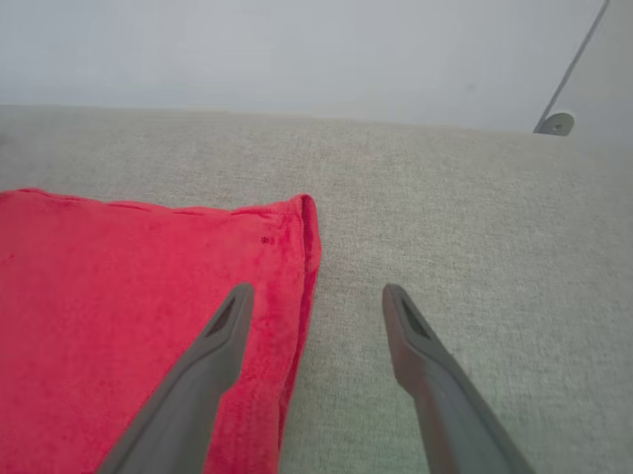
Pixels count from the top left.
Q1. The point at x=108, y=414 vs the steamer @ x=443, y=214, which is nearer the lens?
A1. I'd need a view that shows the steamer, and this one doesn't.

